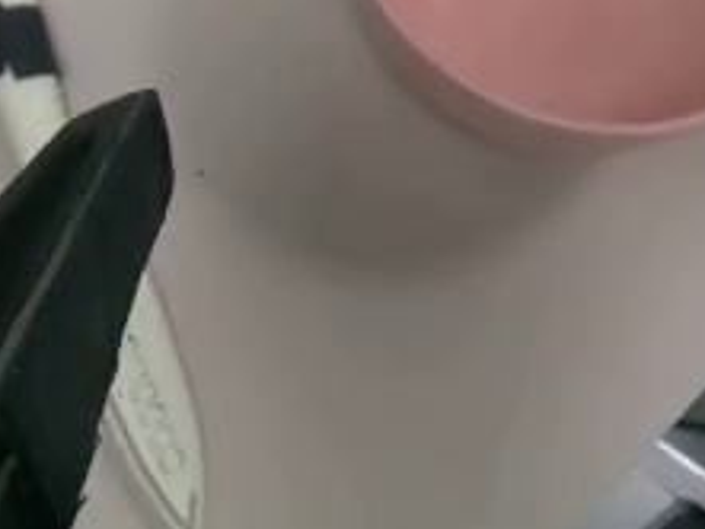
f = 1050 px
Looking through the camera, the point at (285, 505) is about 310 mm away.
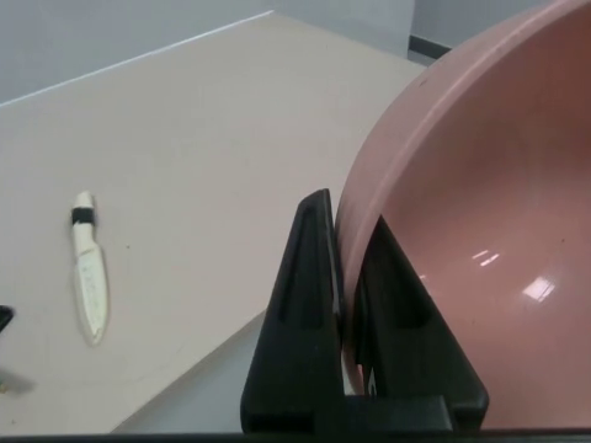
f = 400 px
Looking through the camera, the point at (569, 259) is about 154 mm away.
